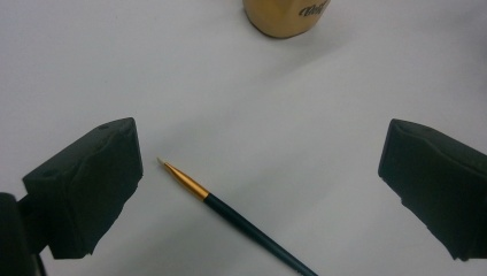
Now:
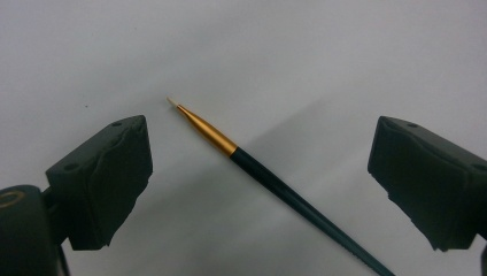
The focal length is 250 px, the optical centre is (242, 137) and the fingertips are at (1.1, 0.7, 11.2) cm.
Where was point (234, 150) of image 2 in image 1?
[207, 194]
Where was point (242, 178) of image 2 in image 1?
[215, 219]
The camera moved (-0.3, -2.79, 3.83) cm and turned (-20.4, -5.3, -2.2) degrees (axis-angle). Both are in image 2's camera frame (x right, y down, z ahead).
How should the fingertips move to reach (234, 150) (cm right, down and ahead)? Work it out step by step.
Match in image 1: (207, 194)
Lens distortion: small
Without the rotation = (207, 194) rotated by (20.4, 5.3, 2.2) degrees = (231, 103)
Disparity in y = 103 - 150 = -47 px
Pixels from centre = 103 - 137 = -34 px
Depth = (focal length * move down - pixels from centre * move ahead) / disparity = (250 * (-2.79) - (-34) * 3.83) / (-47) = (-697.5 - (-130.22)) / (-47) = -567.28 / (-47) = 12.1 cm
Right of the camera = (x - centre x) * depth / focal length = (234 - 242) * 12.1 / 250 = -0.4 cm
Down from the camera = (y - centre y) * depth / focal length = (150 - 137) * 12.1 / 250 = 0.6 cm
Offset = (right, down, depth) - fingertips = (-0.4, 0.6, 12.1) - (1.1, 0.7, 11.2) = (-1.5, -0.1, 0.9) cm
Between the fingers? maybe
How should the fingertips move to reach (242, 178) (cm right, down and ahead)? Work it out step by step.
Match in image 1: (215, 219)
Lens distortion: small
Without the rotation = (215, 219) rotated by (20.4, 5.3, 2.2) degrees = (238, 126)
Disparity in y = 126 - 178 = -52 px
Pixels from centre = 126 - 137 = -11 px
Depth = (focal length * move down - pixels from centre * move ahead) / disparity = (250 * (-2.79) - (-11) * 3.83) / (-52) = (-697.5 - (-42.13)) / (-52) = -655.37 / (-52) = 12.6 cm
Right of the camera = (x - centre x) * depth / focal length = (242 - 242) * 12.6 / 250 = 0.0 cm
Down from the camera = (y - centre y) * depth / focal length = (178 - 137) * 12.6 / 250 = 2.1 cm
Offset = (right, down, depth) - fingertips = (0.0, 2.1, 12.6) - (1.1, 0.7, 11.2) = (-1.1, 1.4, 1.4) cm
Between the fingers? maybe
